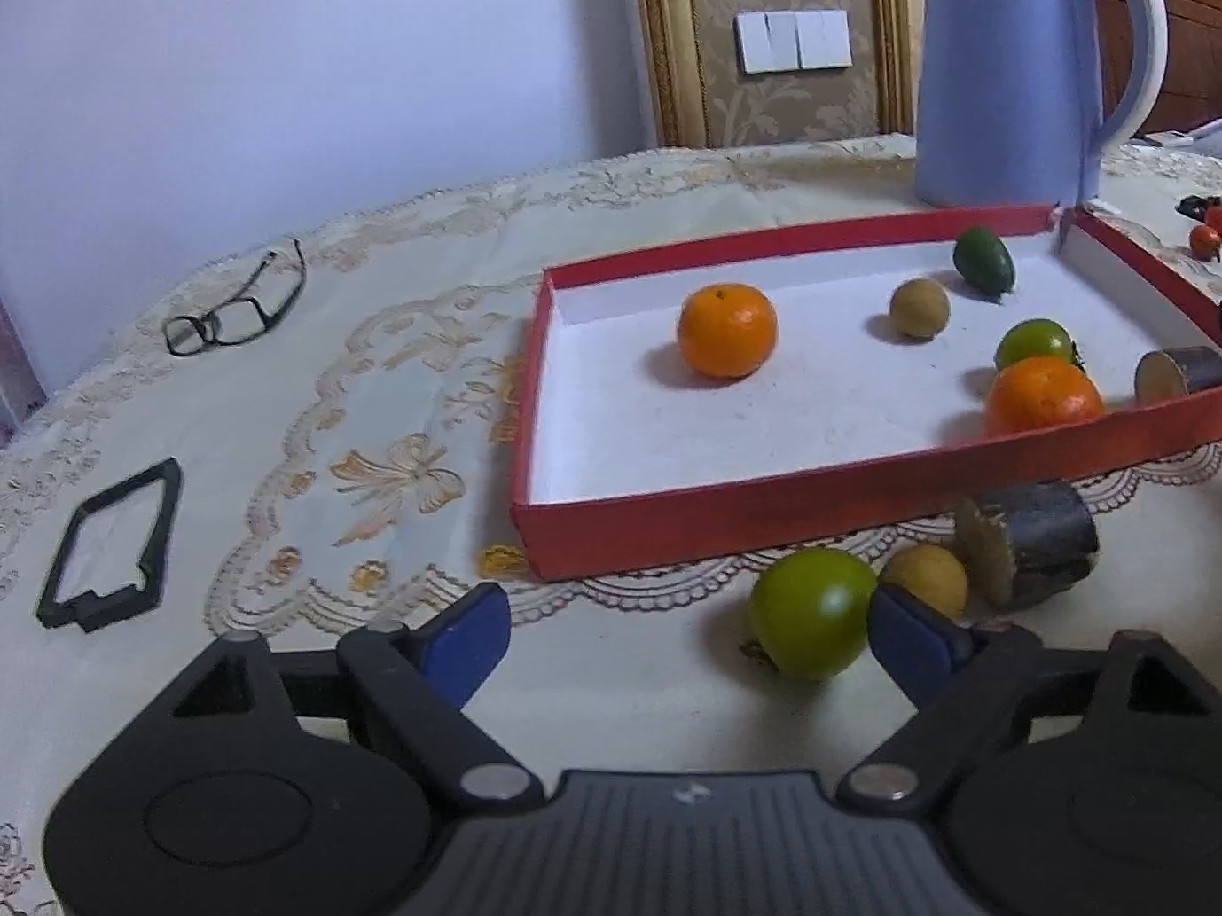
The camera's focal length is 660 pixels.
Toward the green tomato at (812, 614), does the orange at (728, 330) need to move up or down in the image?
Down.
If you start at the red tray at (799, 505) and move toward the dark green oval fruit at (983, 262) in the picture, do you go down or up?
Up.
In camera terms, the target is the small yellow round fruit at (928, 576): what left/right, up/down and forward/back move should the orange at (728, 330) make to get there? Report lengths in centimetres.
4.9cm to the right / 8.2cm down / 10.3cm back.
Taking the red tray at (799, 505) as the fixed target, in which direction, right or left, must the dark green oval fruit at (983, 262) travel within the frame?
Left.
Seen from the camera, does the small tan round fruit at (920, 308) appear closer or farther than the green tomato at (812, 614)?
Farther.
compared to the red tray at (799, 505), is the small tan round fruit at (920, 308) closer to or farther from the camera?
Farther.
